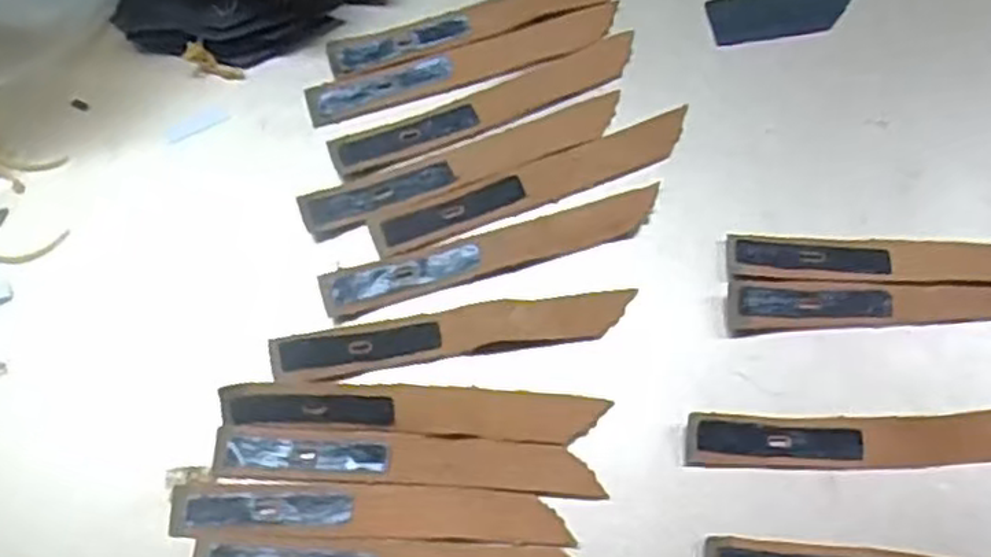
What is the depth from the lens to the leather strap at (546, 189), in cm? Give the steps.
Edges: (375, 244), (682, 130)
Physical size across the view ≈ 12.0 cm
Size in the image = √((682 − 375)² + (244 − 130)²) = 327 px
Focal length ≈ 880 px
Depth = focal length × physical size / size in the image = 880 × 12.0 / 327 = 32.3 cm
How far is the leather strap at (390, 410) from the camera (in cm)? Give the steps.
Edges: (217, 395), (599, 417)
Physical size across the view ≈ 12.7 cm
Size in the image = √((599 − 217)² + (417 − 395)²) = 383 px
Depth = focal length × physical size / size in the image = 880 × 12.7 / 383 = 29.2 cm
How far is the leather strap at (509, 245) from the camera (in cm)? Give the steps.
Edges: (322, 300), (656, 200)
Physical size across the view ≈ 12.4 cm
Size in the image = √((656 − 322)² + (300 − 200)²) = 349 px
Depth = focal length × physical size / size in the image = 880 × 12.4 / 349 = 31.3 cm
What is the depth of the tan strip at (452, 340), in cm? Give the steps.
Edges: (270, 363), (628, 305)
Physical size across the view ≈ 12.4 cm
Size in the image = √((628 − 270)² + (363 − 305)²) = 363 px
Depth = focal length × physical size / size in the image = 880 × 12.4 / 363 = 30.1 cm
